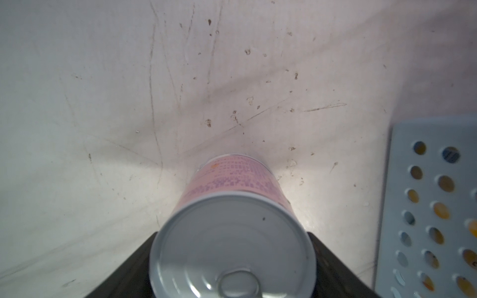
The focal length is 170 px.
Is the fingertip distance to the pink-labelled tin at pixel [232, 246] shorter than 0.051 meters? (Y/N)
Y
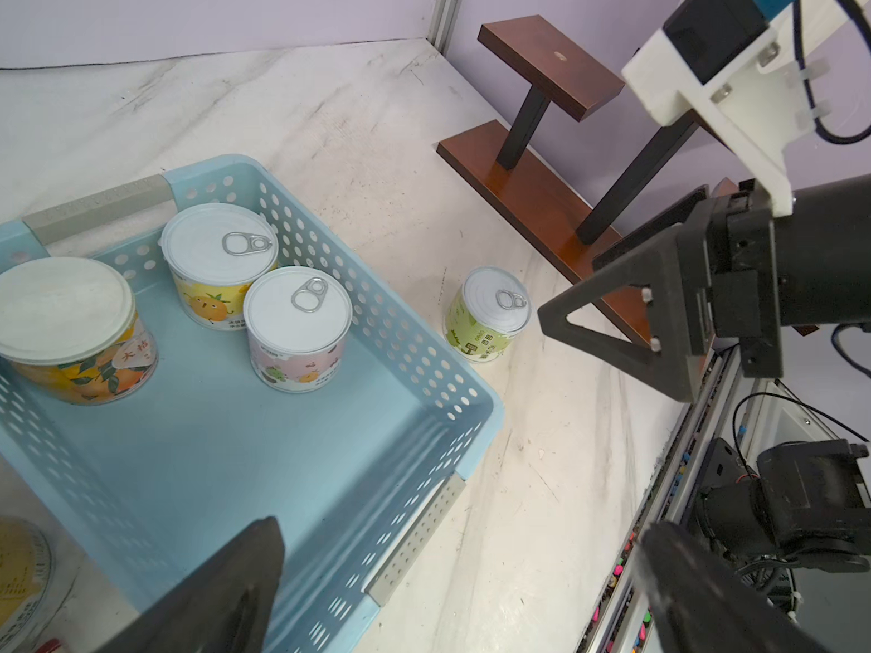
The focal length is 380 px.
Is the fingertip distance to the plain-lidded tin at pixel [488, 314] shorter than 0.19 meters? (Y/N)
N
